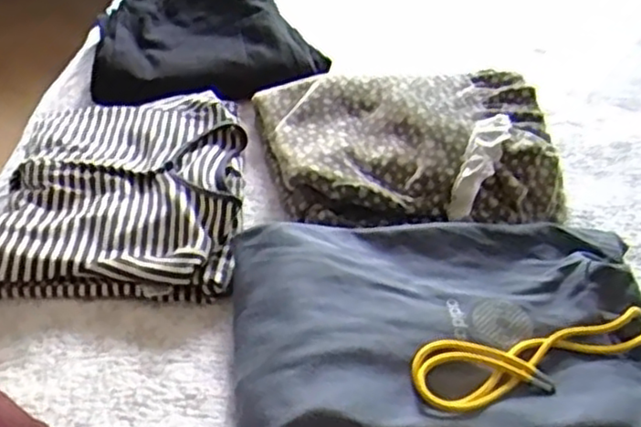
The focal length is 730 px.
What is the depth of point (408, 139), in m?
0.71
